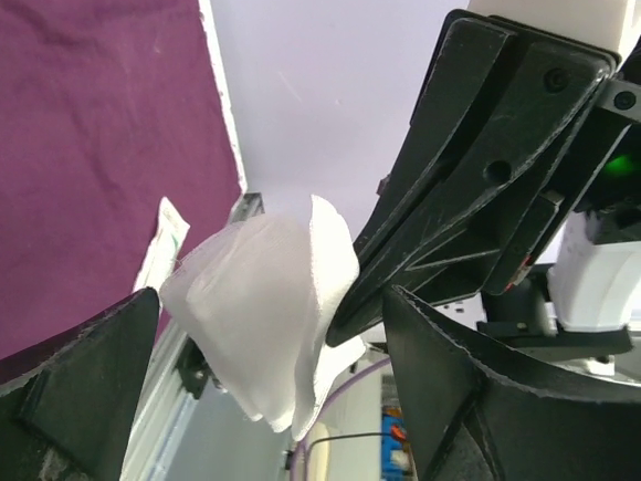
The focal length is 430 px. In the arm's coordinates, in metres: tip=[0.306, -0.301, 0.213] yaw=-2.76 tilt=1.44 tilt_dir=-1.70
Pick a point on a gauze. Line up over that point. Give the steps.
Gauze: at (264, 316)
Where the gripper would land: (270, 290)
Offset right in the picture ≈ -0.014 m
Offset up in the picture ≈ -0.008 m
Picture right, in the arm's axes = (cos(yaw), sin(yaw)) = (cos(-2.76), sin(-2.76)) = (-0.928, -0.372)
Picture up, in the arm's axes = (-sin(yaw), cos(yaw)) = (0.372, -0.928)
Move = offset right * picture right + offset up * picture up = -0.014 * (-0.928, -0.372) + (-0.008) * (0.372, -0.928) = (0.010, 0.013) m
Goal = tip + move = (0.306, -0.301) + (0.010, 0.013) = (0.316, -0.288) m
Distance to move = sqrt(0.010^2 + 0.013^2) = 0.016 m
Lined up before the move (within 0.02 m)? 0.016 < 0.02, so yes
